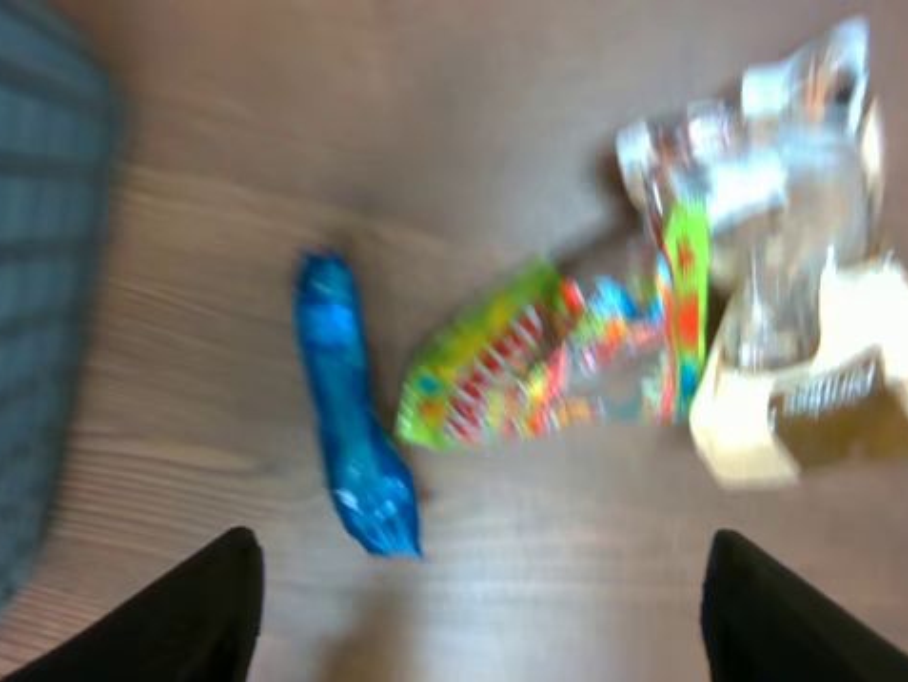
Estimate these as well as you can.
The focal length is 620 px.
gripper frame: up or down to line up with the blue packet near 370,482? down
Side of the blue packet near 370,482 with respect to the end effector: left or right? left
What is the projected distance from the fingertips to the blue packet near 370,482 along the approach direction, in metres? 0.207 metres
